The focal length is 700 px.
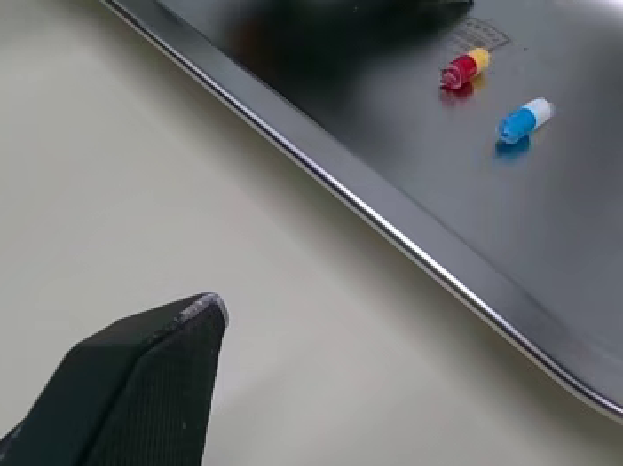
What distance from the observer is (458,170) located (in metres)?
0.198

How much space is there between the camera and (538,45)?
242mm

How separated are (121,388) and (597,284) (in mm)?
134

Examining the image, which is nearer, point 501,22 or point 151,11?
point 151,11

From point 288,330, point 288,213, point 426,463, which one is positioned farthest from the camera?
point 288,213

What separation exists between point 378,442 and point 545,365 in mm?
40

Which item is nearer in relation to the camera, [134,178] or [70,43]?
[134,178]

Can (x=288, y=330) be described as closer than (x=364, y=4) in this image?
Yes

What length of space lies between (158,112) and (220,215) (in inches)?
1.91

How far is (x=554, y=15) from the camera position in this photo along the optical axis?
25.5 cm

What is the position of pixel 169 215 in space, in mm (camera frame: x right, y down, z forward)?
(-37, -4, 189)

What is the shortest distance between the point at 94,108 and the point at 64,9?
5.9 centimetres

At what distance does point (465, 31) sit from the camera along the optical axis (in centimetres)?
24.7

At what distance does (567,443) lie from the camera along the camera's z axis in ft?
0.453

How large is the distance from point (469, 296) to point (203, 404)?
64 millimetres

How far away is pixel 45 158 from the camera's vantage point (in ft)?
0.675

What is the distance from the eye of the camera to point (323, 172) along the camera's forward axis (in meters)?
0.163

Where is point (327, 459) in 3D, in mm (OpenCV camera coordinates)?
(3, 47, 140)

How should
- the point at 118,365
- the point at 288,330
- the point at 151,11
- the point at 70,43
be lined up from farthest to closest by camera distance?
the point at 70,43 → the point at 151,11 → the point at 288,330 → the point at 118,365

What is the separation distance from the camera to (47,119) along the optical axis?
0.713 ft

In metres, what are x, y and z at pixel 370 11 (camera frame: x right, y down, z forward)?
(0.022, -0.081, 0.255)

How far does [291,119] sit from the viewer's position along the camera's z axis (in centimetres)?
17.8

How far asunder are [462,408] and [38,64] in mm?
176
